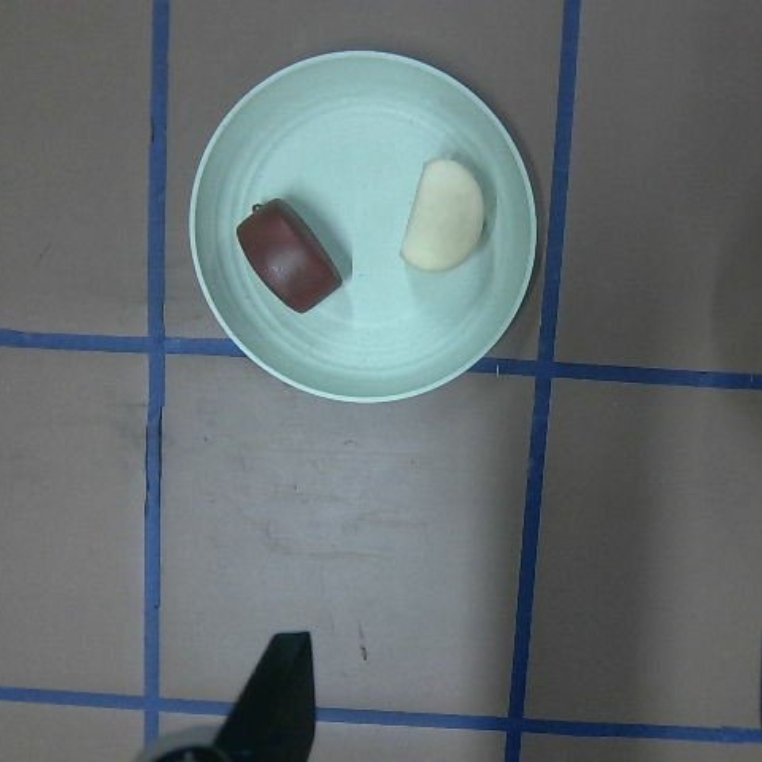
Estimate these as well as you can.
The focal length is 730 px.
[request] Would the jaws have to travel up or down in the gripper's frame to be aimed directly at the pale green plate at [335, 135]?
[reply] Up
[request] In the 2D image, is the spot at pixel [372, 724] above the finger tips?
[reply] No
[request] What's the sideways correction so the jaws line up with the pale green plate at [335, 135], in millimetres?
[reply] Left by 97 mm
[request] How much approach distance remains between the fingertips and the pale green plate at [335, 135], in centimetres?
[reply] 30.1 cm
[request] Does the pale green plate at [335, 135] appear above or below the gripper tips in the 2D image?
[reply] Above
